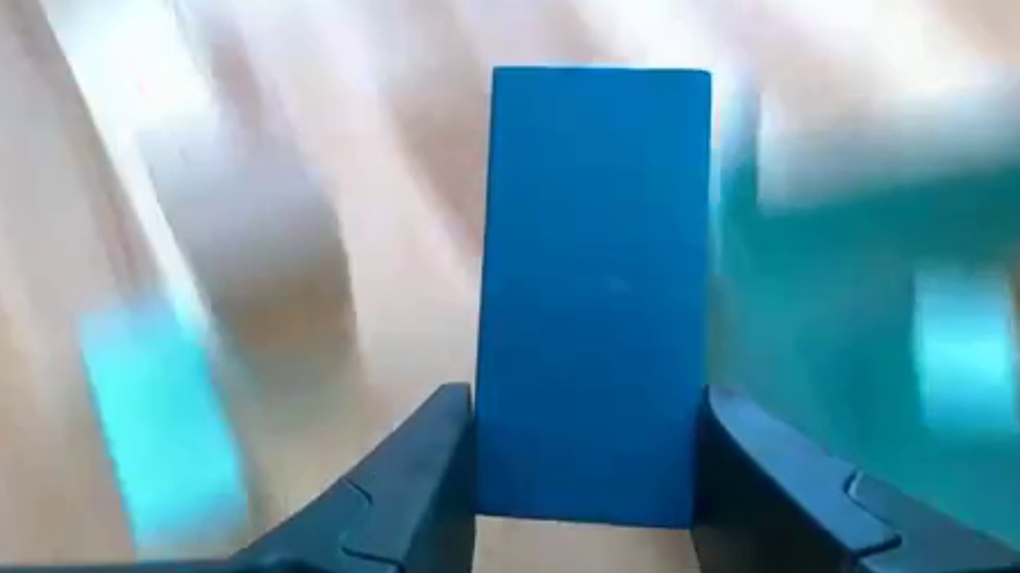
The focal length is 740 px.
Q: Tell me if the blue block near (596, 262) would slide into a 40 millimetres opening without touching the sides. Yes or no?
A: Yes
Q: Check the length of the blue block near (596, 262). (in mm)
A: 58 millimetres
